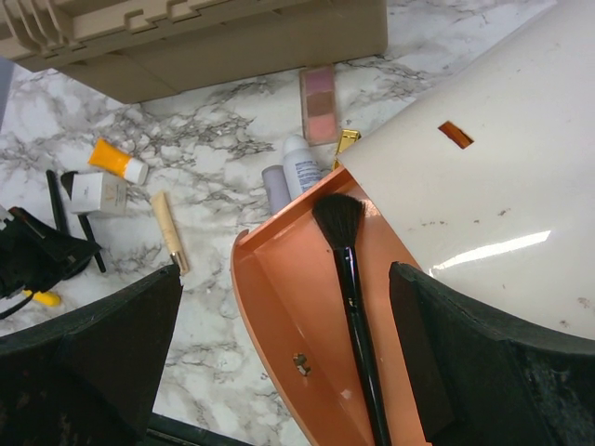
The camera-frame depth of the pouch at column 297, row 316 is 11 in.
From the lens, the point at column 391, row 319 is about 10 in away.
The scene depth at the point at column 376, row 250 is 10 in.
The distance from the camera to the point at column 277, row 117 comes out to 20 in.
